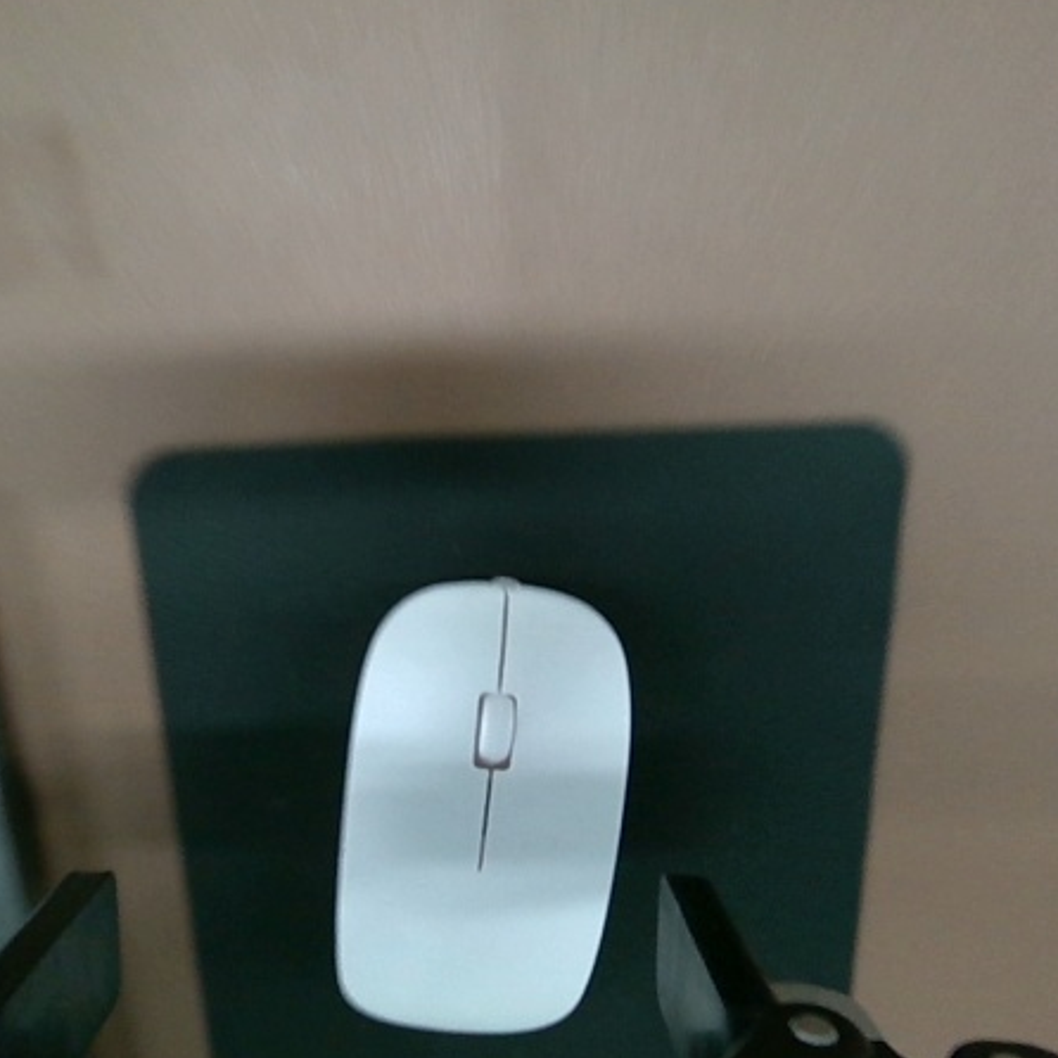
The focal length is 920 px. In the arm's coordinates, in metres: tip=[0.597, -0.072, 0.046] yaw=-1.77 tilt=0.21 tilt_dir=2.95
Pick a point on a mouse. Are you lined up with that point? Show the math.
Mouse: at (492, 715)
Where the gripper would land: (401, 781)
Error right in the picture ~ 0.021 m
Error up in the picture ~ 0.014 m
Picture right, in the arm's axes = (cos(yaw), sin(yaw)) = (cos(-1.77), sin(-1.77)) = (-0.198, -0.980)
Picture up, in the arm's axes = (-sin(yaw), cos(yaw)) = (0.980, -0.198)
Move = error right * picture right + error up * picture up = 0.021 * (-0.198, -0.980) + 0.014 * (0.980, -0.198) = (0.010, -0.023) m
Goal = tip + move = (0.597, -0.072) + (0.010, -0.023) = (0.607, -0.095) m
Distance to move = sqrt(0.010**2 + (-0.023)**2) = 0.025 m
Lined up (within 0.02 m)? 0.025 >= 0.02, so no
